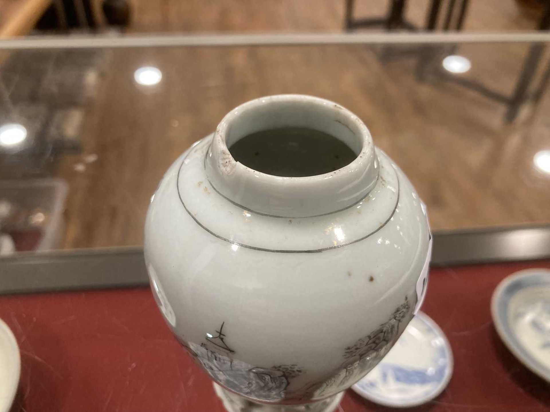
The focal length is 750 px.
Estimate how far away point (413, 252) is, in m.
0.519
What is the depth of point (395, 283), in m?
0.506
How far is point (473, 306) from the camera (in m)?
0.729
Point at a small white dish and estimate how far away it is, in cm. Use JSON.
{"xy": [411, 367], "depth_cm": 66.7}
